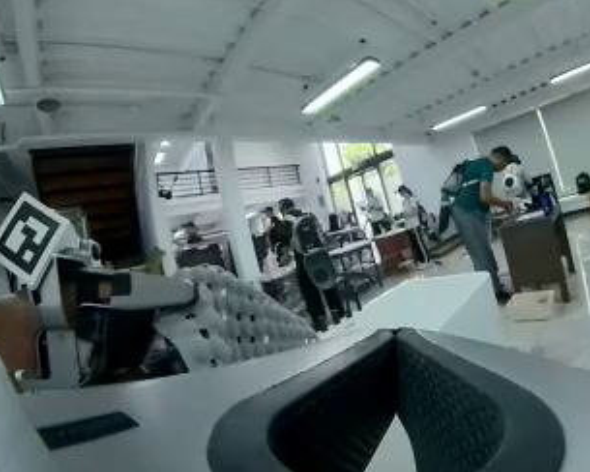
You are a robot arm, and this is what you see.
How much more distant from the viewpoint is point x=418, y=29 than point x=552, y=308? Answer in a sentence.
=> From the viewpoint, point x=418, y=29 is farther than point x=552, y=308 by approximately 2.1 ft.
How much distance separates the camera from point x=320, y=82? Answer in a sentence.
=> Point x=320, y=82 lies at roughly 10.8 ft from the camera.
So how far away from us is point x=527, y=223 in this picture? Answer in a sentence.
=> The distance between the camera and point x=527, y=223 comes out to 6.1 ft.
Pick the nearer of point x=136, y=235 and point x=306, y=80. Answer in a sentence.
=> Between point x=136, y=235 and point x=306, y=80, the one that comes first in depth is point x=306, y=80.
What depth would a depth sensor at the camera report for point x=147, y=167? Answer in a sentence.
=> The camera is separated from point x=147, y=167 by 12.0 ft.
